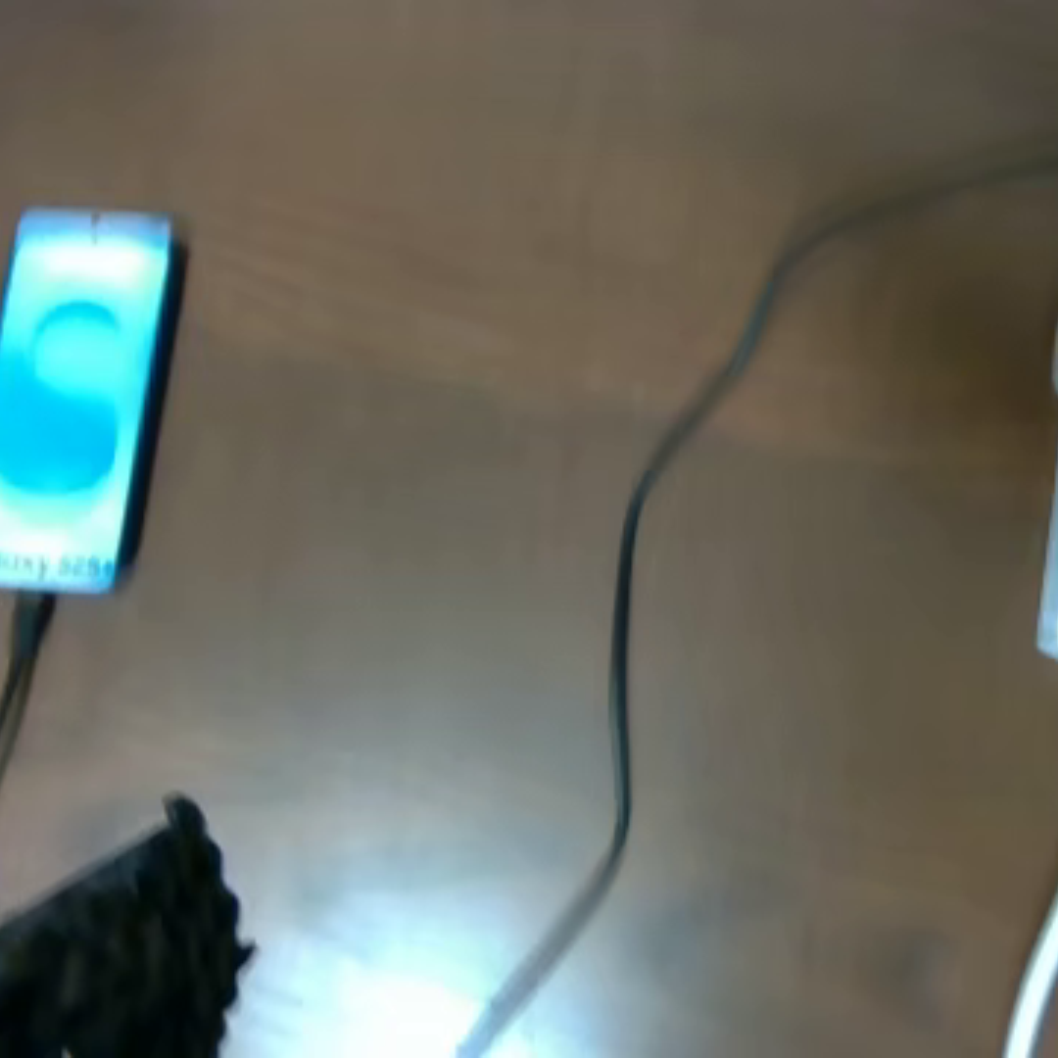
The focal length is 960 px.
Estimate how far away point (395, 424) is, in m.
0.41
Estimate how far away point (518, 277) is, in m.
0.43
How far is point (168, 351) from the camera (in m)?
0.42
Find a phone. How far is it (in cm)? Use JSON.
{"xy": [54, 489], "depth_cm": 40.0}
